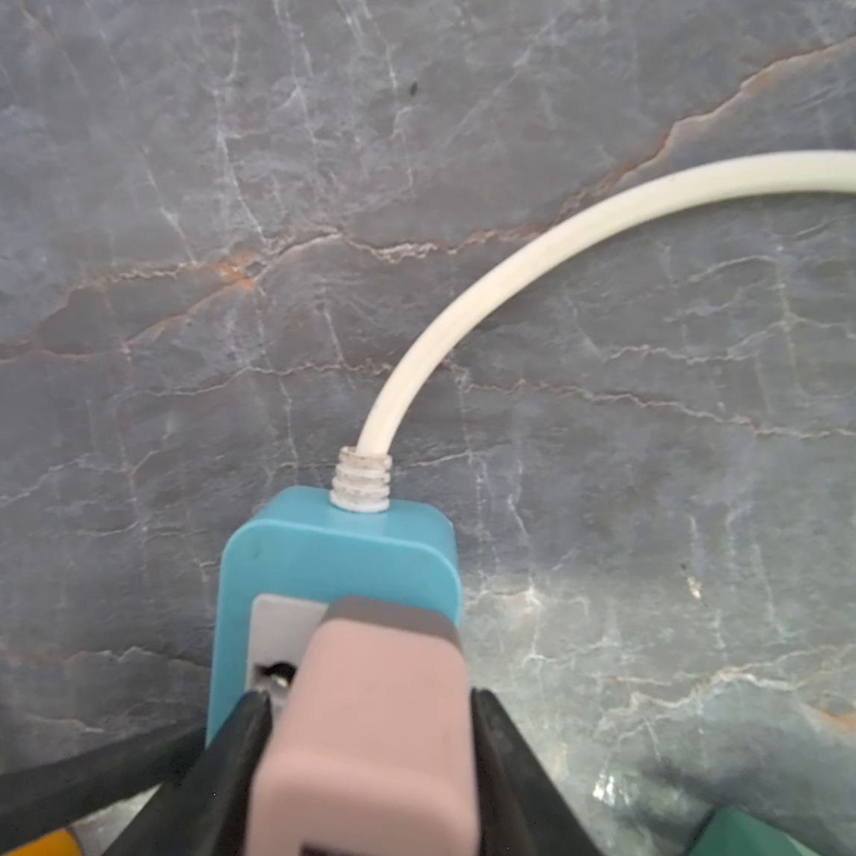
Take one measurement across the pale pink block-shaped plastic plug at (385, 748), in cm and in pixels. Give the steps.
Real size ~ 2.6 cm
Endpoints: (266, 748), (473, 748)
Size in pixels = 473 - 266 = 207 px
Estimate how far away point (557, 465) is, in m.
0.12
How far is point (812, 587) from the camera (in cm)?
11.9
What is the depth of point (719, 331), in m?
0.12
